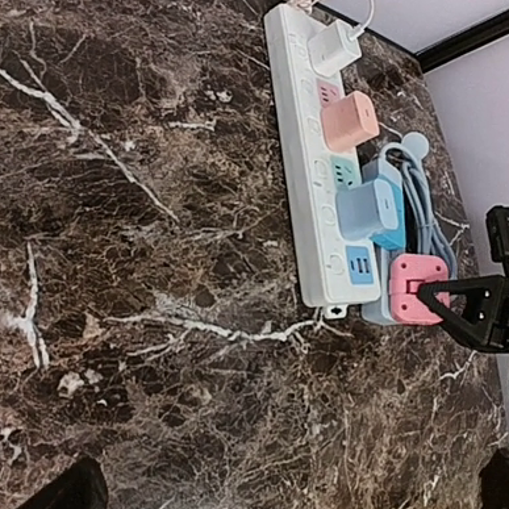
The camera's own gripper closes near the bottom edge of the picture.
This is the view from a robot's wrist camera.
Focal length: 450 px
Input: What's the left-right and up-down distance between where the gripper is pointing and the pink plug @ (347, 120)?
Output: 5.0 cm right, then 3.2 cm up
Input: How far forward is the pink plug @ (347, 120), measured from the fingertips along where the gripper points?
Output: 33.1 cm
